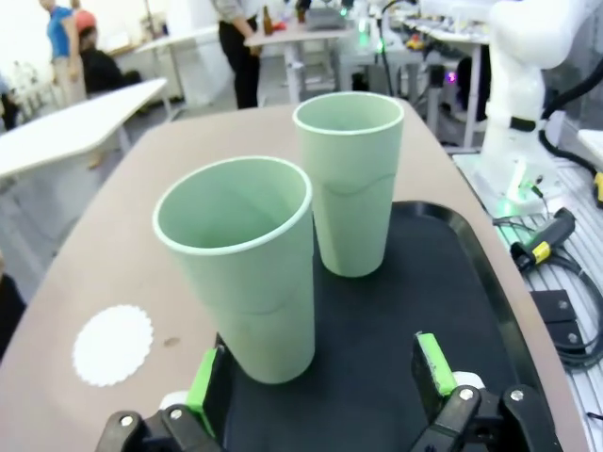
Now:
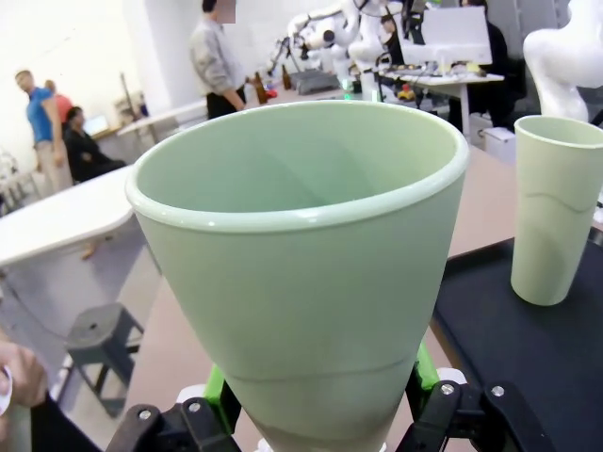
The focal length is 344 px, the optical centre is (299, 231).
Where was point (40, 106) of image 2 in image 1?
[60, 24]
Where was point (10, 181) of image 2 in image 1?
[29, 91]
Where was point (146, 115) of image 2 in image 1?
[166, 34]
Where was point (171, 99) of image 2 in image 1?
[193, 20]
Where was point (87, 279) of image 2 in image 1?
[89, 188]
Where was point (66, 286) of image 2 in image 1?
[69, 194]
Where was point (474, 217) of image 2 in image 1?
hidden
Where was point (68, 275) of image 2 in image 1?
[73, 183]
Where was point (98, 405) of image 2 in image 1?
hidden
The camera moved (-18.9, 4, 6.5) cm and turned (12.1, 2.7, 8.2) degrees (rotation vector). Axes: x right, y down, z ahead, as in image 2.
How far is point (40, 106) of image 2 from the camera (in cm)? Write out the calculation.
Same point in image 1: (60, 24)
Lens distortion: too large to triangulate
Depth by eye ≈ 209.5 cm
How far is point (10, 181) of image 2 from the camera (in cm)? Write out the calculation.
Same point in image 1: (29, 91)
Lens distortion: too large to triangulate
Depth by eye ≈ 370.0 cm
